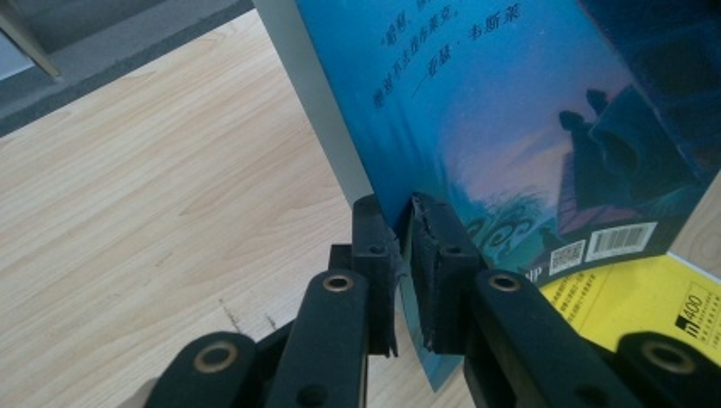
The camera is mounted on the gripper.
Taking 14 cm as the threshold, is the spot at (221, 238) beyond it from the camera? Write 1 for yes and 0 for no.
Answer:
1
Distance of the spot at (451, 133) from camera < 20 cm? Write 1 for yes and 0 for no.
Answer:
1
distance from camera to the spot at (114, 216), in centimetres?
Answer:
29.1 cm
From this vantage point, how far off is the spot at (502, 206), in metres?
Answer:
0.147 m
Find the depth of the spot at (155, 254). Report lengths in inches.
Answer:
10.8 in
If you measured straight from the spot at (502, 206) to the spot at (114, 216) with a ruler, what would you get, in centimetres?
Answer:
29.1 cm
